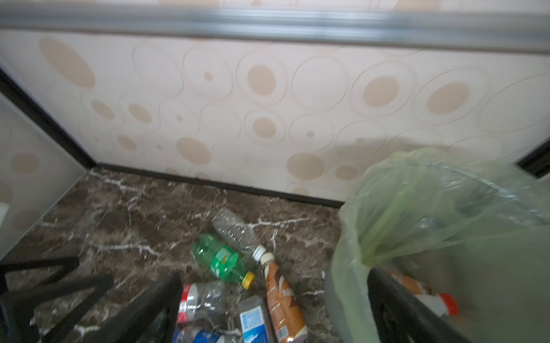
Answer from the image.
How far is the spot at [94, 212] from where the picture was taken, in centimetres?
Around 56.3 centimeters

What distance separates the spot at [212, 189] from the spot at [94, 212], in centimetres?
Around 34.3 centimeters

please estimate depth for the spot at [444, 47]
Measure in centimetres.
Around 28.5 centimeters

